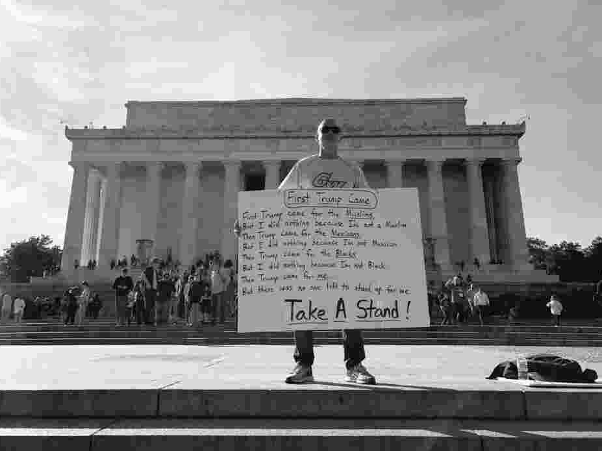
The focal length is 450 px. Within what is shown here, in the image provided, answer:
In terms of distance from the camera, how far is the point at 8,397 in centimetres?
386

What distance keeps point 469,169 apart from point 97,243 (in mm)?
38233

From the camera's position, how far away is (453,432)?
333 centimetres

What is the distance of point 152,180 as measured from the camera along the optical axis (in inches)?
1727

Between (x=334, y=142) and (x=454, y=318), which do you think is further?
(x=454, y=318)

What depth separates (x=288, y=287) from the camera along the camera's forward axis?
461 centimetres

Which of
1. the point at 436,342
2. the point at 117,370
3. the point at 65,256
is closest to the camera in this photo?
the point at 117,370

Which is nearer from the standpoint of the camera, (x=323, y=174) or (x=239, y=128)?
(x=323, y=174)

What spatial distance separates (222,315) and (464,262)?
29765mm

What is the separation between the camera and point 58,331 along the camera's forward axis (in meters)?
15.6

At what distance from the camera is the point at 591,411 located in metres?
3.62

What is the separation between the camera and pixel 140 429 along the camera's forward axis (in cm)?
348

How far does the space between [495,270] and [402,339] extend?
27577 millimetres

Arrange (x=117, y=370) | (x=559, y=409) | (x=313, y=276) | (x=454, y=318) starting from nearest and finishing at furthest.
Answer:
1. (x=559, y=409)
2. (x=313, y=276)
3. (x=117, y=370)
4. (x=454, y=318)

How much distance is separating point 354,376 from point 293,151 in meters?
40.0

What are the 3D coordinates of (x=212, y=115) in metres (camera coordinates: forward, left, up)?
(47.13, 9.28, 11.62)

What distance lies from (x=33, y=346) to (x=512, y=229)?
130 feet

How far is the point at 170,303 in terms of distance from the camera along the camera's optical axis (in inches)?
782

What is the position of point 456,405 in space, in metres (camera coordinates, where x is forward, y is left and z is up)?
(3.67, -1.29, -1.49)

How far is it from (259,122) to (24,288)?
86.5 feet

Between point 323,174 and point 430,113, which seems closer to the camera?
point 323,174

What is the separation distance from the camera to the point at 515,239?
135ft

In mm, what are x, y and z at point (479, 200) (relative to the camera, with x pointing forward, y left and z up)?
(42328, -17023, 2420)
